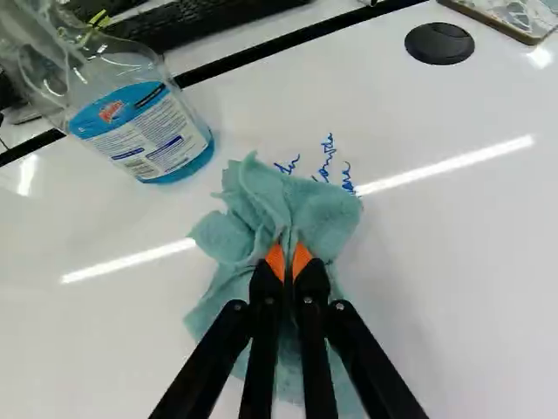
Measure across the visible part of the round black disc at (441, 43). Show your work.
Physical span ≈ 9.1 cm
Opposite edges: (404, 43), (474, 43)
Apparent span = 474 - 404 = 70 px
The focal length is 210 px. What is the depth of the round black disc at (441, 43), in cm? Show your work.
Distance from the camera = focal length × physical span / apparent span = 210 × 9.1 / 70 = 27.3 cm
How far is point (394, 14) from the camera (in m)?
0.315
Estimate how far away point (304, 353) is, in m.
0.097
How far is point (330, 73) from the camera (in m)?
0.296
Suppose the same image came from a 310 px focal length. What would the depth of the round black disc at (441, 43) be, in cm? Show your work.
Distance from the camera = focal length × physical span / apparent span = 310 × 9.1 / 70 = 40.3 cm
